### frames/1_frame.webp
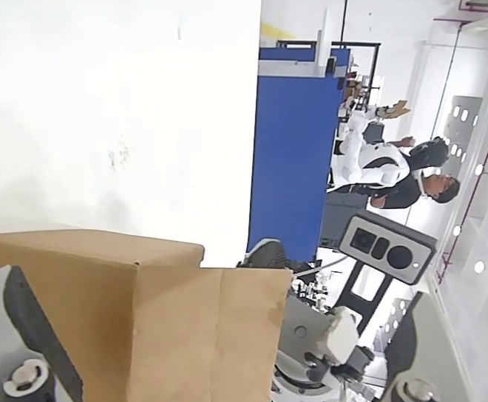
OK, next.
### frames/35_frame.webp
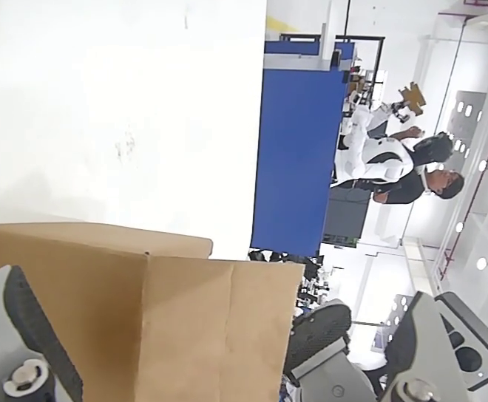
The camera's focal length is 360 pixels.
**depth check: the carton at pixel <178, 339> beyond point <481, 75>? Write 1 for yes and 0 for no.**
0

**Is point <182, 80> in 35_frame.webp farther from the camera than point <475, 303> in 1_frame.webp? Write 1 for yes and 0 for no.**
0

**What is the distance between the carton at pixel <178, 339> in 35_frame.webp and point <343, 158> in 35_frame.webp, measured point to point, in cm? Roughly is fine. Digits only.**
238

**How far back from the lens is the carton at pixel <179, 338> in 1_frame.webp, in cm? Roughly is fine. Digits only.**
13

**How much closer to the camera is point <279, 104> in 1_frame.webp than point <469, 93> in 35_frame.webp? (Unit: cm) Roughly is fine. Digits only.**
587

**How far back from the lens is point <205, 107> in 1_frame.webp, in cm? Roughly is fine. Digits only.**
41

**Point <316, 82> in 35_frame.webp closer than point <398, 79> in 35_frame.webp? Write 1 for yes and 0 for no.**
1

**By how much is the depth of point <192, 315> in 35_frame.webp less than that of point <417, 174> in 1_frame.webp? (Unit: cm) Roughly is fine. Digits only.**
247

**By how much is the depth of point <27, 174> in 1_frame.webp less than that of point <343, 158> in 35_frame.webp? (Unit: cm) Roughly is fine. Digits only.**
222

